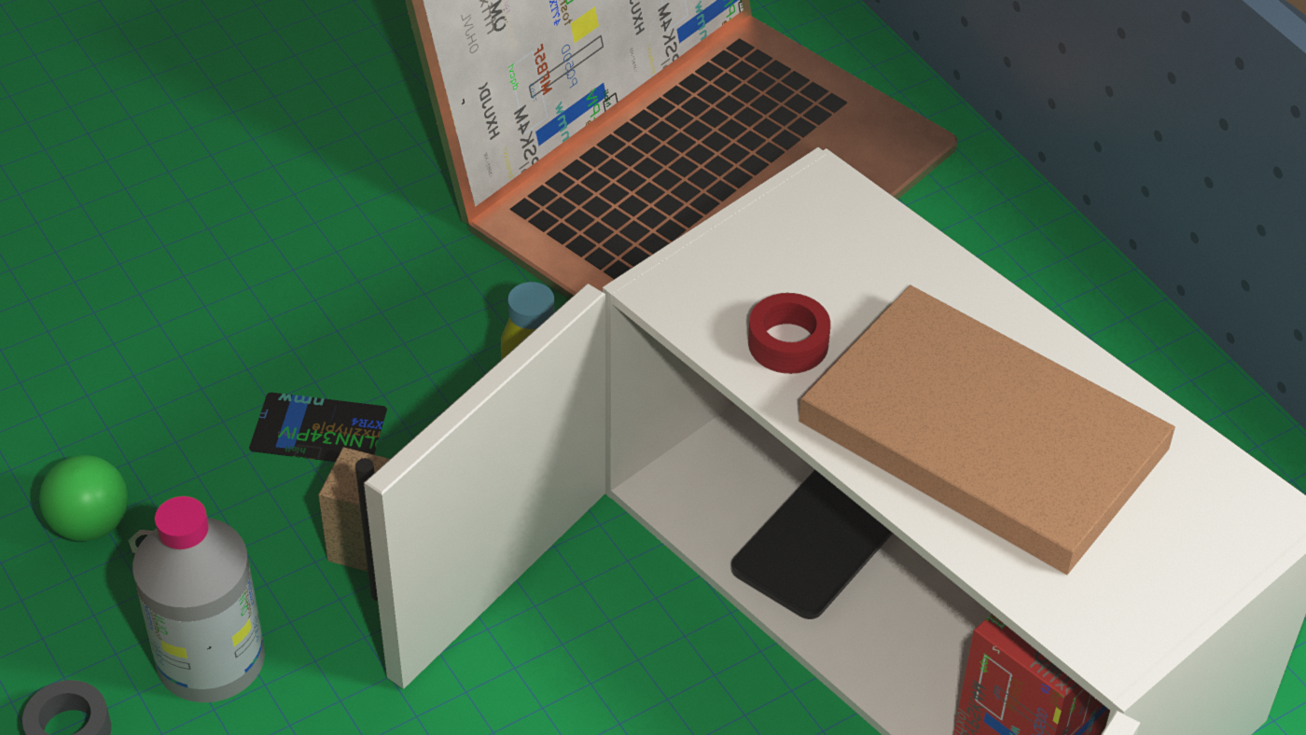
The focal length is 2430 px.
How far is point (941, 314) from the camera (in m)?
1.458
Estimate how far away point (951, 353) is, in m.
1.438
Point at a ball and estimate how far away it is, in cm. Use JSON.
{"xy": [83, 498], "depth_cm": 157.6}
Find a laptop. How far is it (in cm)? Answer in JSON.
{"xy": [637, 123], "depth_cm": 187.4}
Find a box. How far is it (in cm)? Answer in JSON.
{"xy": [987, 427], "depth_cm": 140.0}
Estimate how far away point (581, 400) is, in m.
1.544
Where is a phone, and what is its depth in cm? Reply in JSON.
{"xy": [810, 547], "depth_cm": 160.0}
